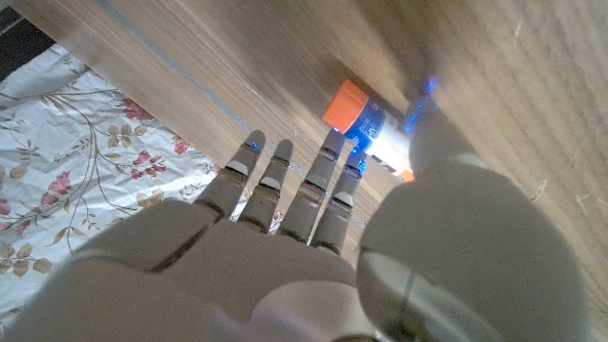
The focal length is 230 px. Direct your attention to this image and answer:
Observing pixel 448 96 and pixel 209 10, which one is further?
pixel 209 10

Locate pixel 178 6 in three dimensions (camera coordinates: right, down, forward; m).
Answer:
(-0.092, -0.111, 0.174)

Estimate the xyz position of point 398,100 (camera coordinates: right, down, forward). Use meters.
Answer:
(0.056, -0.038, 0.138)

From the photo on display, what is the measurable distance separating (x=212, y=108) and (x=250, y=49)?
0.420ft

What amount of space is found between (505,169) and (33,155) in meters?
0.610

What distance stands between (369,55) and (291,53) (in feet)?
0.173

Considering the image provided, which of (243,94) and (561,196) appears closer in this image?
(561,196)

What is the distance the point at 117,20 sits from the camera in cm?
23.7

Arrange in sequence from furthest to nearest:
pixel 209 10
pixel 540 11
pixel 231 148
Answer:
1. pixel 231 148
2. pixel 209 10
3. pixel 540 11

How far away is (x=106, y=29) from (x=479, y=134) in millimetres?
367

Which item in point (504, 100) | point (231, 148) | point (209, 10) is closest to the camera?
point (504, 100)

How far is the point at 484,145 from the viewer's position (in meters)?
0.131

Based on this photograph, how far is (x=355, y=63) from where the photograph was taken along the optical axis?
135 millimetres

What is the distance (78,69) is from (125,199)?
0.233 m

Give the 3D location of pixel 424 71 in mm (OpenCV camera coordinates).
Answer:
(61, -46, 117)

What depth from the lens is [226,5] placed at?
151 mm

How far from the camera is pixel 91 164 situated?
0.406 metres

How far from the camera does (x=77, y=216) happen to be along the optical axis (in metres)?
0.384

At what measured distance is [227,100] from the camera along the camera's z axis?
24.7 centimetres

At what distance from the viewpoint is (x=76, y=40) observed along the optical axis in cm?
33.8

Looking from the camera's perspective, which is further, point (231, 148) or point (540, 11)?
point (231, 148)

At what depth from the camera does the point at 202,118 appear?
32.0cm

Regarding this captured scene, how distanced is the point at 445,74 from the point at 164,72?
0.932 feet
